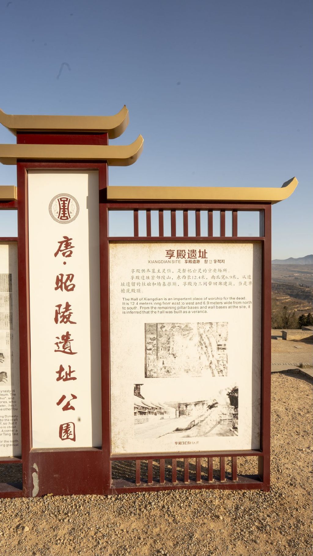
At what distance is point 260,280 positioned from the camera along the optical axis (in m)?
3.52

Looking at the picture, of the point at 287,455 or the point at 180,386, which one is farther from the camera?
the point at 287,455

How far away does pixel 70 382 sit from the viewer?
342 cm

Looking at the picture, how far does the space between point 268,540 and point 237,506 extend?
46 cm

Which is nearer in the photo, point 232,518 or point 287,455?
point 232,518

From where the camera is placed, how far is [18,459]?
3.41 meters

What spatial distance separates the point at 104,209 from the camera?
3328 millimetres

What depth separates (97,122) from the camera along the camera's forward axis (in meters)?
3.31

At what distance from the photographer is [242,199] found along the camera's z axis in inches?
133

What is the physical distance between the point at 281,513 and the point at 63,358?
308 centimetres

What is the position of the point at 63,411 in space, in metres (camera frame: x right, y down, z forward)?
(-1.15, 1.66, 3.42)

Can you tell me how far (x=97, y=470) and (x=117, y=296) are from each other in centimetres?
214

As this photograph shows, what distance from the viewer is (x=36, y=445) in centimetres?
342

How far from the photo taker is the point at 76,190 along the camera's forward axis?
3.39 m

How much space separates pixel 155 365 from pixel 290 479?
2.43 meters

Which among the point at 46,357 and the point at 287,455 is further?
the point at 287,455

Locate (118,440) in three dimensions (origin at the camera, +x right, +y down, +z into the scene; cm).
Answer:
(-48, 201, 342)

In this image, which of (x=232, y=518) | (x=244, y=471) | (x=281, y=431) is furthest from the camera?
(x=281, y=431)

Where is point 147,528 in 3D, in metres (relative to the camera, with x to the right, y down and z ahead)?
(-0.10, 2.66, 2.93)

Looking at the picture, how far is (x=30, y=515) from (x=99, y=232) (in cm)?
331

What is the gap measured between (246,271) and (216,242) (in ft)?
1.73

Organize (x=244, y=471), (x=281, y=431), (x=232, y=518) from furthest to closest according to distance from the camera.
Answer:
(x=281, y=431), (x=244, y=471), (x=232, y=518)

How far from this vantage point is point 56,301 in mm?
3402
